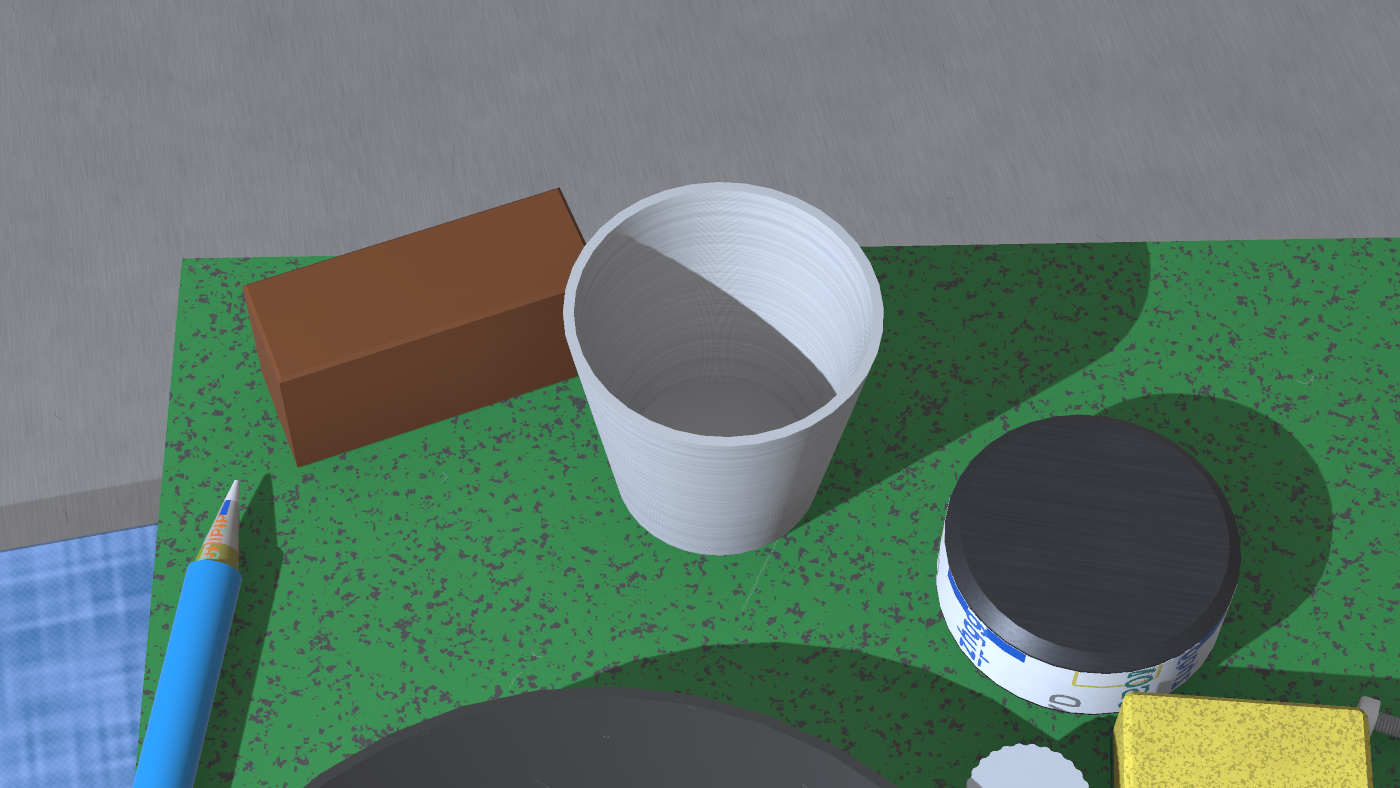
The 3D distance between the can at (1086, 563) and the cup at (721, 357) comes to 5.3 in.
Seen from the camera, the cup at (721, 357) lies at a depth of 32.1 in.
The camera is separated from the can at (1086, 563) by 29.7 in.
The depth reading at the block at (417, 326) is 30.6 in.
